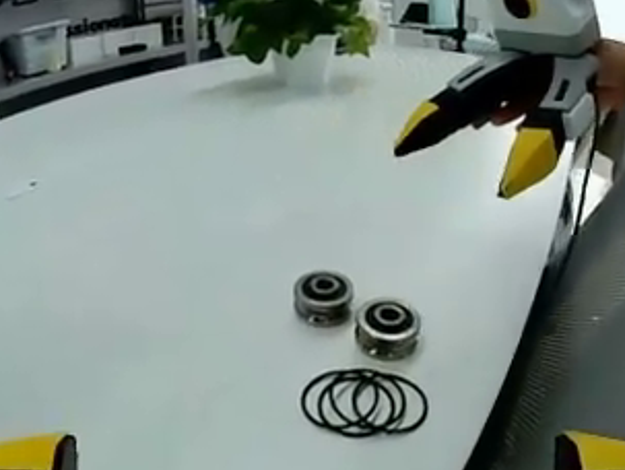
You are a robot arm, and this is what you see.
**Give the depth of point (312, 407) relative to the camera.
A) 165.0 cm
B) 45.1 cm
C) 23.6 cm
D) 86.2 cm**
C

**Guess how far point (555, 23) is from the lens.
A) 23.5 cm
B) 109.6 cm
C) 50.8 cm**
A

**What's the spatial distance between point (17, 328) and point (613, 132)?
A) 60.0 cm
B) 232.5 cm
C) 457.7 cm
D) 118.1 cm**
D

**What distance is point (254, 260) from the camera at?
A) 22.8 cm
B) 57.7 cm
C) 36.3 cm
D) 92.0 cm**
C

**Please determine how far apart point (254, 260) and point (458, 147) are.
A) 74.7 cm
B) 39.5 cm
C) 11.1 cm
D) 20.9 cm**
B

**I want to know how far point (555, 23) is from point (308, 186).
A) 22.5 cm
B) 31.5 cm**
B

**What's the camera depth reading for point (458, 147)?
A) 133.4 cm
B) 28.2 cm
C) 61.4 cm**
C

